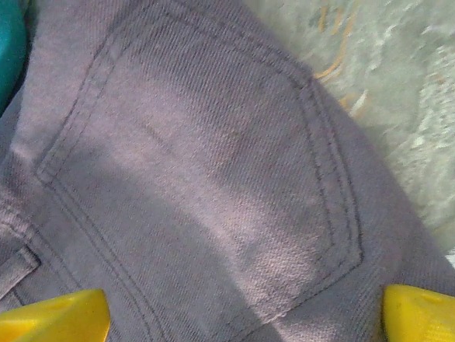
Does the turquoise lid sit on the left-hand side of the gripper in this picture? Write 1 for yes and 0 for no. 1
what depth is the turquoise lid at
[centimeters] 16.0 cm
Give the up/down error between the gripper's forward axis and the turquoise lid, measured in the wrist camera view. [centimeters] 8.1 cm up
